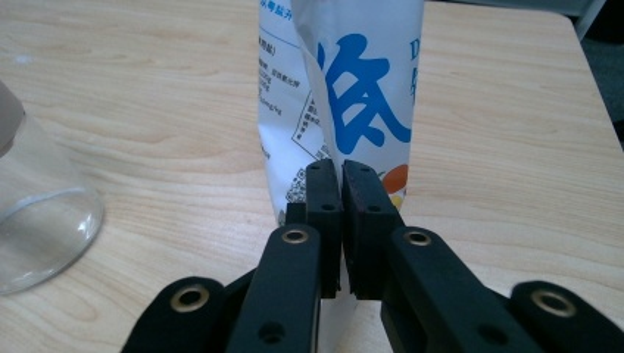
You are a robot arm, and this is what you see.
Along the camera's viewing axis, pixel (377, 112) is 11.6 cm out.
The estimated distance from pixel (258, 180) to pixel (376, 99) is 12.6 cm.
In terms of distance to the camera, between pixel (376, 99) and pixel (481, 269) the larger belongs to pixel (481, 269).
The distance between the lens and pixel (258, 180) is 22.0 cm.
